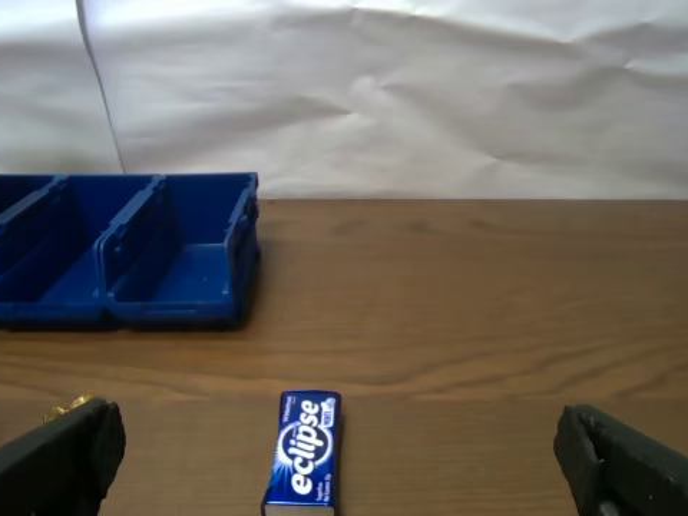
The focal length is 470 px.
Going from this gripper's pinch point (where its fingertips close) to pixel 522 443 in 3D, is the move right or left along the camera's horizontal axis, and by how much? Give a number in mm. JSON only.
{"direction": "right", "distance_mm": 111}

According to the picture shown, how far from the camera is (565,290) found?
1.435 feet

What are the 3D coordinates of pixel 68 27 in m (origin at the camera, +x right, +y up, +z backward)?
(-0.301, 0.251, -0.511)

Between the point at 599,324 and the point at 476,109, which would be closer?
the point at 599,324

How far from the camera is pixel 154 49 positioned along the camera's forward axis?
0.52m

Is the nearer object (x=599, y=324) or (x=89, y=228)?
(x=599, y=324)

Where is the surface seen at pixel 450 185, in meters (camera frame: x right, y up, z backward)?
(0.139, 0.094, -0.613)

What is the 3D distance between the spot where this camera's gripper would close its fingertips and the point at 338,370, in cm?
25.3

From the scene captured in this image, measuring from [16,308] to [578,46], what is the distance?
24.06 inches

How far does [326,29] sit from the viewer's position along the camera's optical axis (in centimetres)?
51.5

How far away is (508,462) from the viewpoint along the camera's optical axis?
10.99 inches

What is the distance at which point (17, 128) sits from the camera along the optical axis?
0.57 m

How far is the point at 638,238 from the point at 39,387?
59.3cm

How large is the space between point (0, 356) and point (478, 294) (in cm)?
39.7

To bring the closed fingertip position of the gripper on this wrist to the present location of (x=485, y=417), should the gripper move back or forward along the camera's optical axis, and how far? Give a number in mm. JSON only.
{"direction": "forward", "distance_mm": 209}

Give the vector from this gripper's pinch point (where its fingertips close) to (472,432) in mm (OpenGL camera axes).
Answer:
(82, -80, -200)

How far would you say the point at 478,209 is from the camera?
59.0 centimetres

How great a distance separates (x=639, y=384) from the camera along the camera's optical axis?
1.091 feet

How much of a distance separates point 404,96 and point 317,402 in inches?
15.57

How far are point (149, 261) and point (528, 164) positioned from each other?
0.46 meters

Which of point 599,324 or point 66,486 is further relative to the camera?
point 599,324

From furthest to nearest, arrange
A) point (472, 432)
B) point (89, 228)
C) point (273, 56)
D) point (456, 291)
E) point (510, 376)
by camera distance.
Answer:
1. point (273, 56)
2. point (89, 228)
3. point (456, 291)
4. point (510, 376)
5. point (472, 432)

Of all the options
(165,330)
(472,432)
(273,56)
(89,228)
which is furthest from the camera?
(273,56)

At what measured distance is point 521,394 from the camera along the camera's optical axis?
325 millimetres

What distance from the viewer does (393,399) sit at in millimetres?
323

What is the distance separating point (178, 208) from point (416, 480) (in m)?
0.35

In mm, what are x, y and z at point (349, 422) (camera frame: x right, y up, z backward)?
(3, -107, -306)
